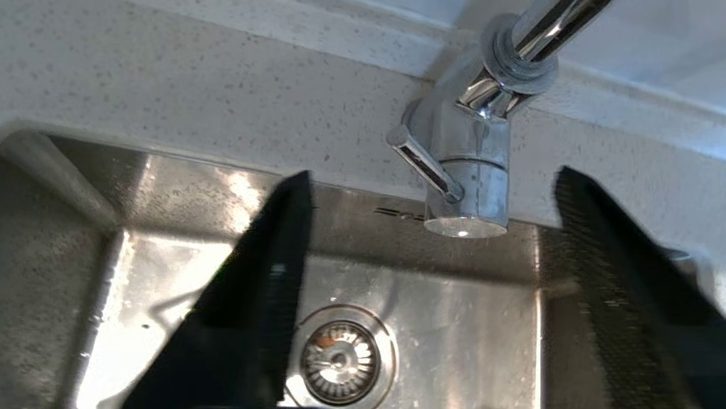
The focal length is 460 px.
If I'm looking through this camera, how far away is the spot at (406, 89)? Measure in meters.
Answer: 0.335 meters.
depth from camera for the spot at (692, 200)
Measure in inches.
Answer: 16.0 inches.
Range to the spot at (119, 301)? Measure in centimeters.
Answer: 44.7 centimeters.
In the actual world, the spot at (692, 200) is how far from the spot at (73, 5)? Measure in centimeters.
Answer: 50.4 centimeters.
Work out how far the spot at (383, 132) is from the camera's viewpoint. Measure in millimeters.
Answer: 323 millimeters.
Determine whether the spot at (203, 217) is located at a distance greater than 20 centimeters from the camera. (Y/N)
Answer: Y.
